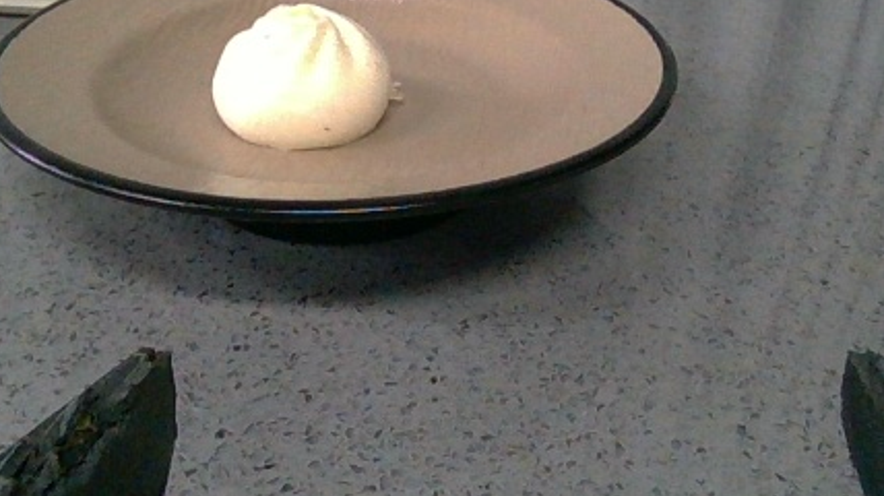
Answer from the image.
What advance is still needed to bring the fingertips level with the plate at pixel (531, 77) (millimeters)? 204
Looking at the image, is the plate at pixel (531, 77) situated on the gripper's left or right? right
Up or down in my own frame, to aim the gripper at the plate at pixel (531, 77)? down
